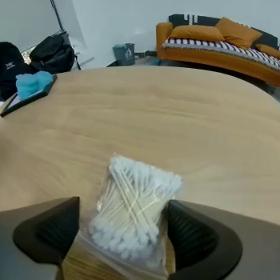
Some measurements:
[request] Depth to the wooden worktop at (201, 131), please.
a: 0.269 m b: 0.446 m c: 0.098 m d: 0.162 m
[reply] d
[request] distance the spot at (42, 118) and the spot at (203, 65)
a: 2.573 m b: 1.752 m
[reply] b
[request] Which has more distance from the camera: the spot at (203, 65) or the spot at (42, 118)?
a: the spot at (203, 65) b: the spot at (42, 118)
[reply] a
[request] Relative to the camera, is the spot at (65, 117) farther off than the spot at (110, 191)?
a: No b: Yes
[reply] b
[request] For this image, determine the depth of the spot at (70, 164).
a: 0.080 m b: 0.139 m
[reply] b
[request] I need to know which is nearer the camera, the spot at (126, 80) or the spot at (62, 189).
a: the spot at (126, 80) b: the spot at (62, 189)
[reply] b
